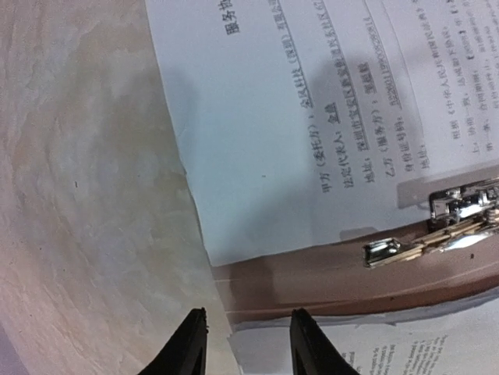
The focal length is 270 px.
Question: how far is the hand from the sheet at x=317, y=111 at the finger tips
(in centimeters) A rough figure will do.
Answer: 9 cm

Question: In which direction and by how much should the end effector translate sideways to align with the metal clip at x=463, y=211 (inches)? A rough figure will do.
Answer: right: 4 in

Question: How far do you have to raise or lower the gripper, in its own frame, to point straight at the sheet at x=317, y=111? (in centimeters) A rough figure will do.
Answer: up: 7 cm

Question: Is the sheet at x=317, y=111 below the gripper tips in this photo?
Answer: no

